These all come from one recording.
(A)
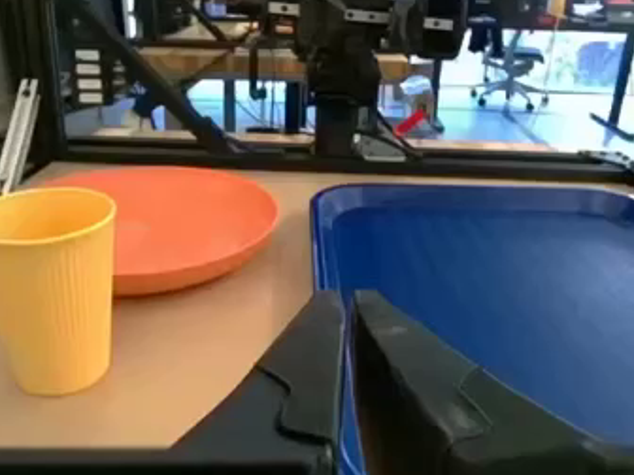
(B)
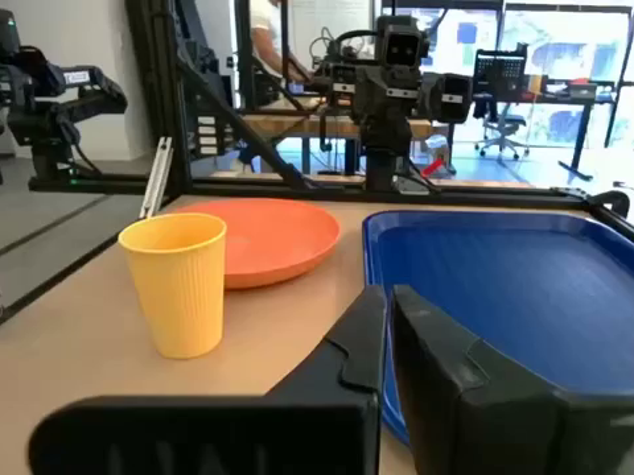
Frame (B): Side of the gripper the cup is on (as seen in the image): left
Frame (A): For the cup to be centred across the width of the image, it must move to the right.
